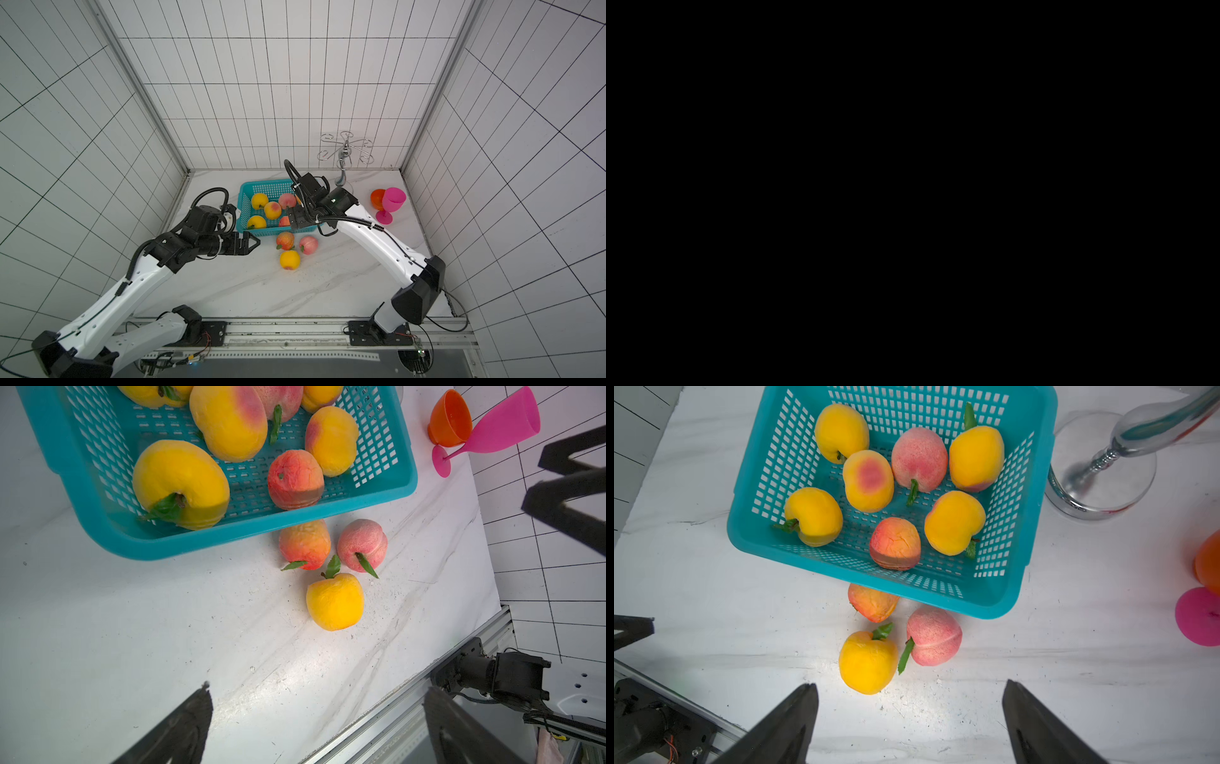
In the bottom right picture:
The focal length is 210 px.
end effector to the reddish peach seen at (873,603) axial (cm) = 17.0
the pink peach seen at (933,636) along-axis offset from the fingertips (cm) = 14.0
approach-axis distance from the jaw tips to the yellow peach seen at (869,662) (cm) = 13.1
